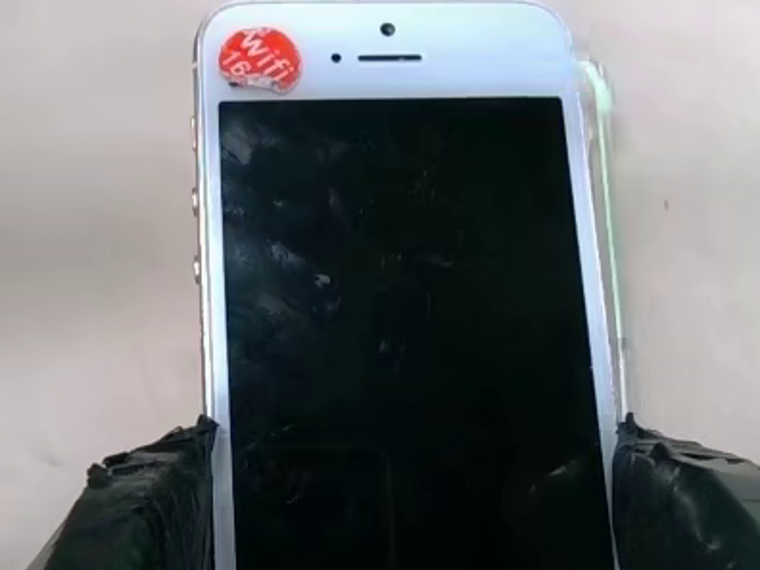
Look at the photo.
Prompt: How wide is the red round sticker at pixel (258,58), for grasping purposes? Use meters.
Response: 0.012 metres

